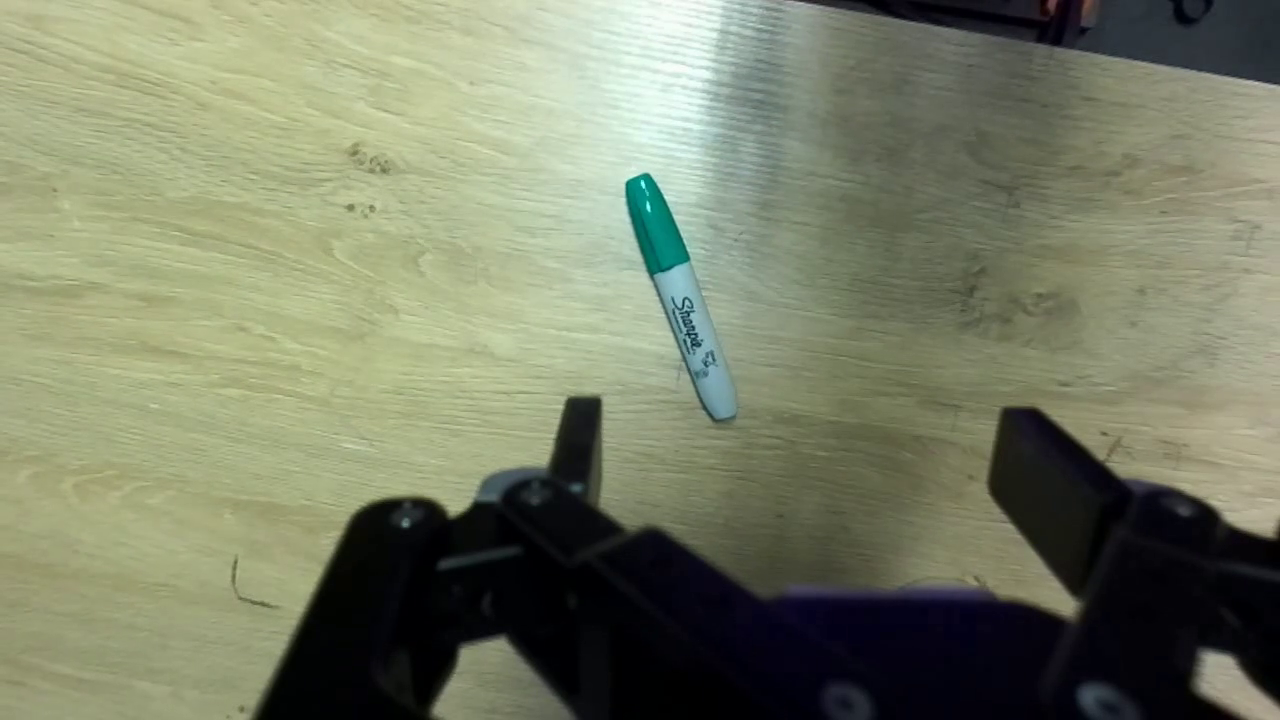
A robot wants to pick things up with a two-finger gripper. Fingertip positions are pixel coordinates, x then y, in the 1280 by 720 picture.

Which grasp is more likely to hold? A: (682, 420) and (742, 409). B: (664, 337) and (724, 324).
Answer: B

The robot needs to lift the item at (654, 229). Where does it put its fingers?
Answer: [[647, 313], [720, 283]]

